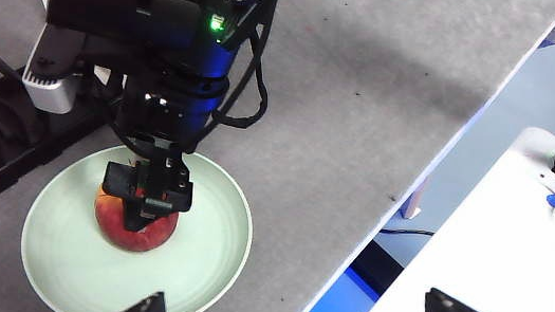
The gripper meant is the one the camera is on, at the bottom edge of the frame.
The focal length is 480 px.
### How far away is the green plate located at (90, 279) from the hand's fingertips?
35 centimetres

### My fingers vs the apple located at (155, 234): how far apart, left to right?
left by 12 centimetres

### How far to go forward till I'm level with the apple located at (155, 234)?
26 centimetres

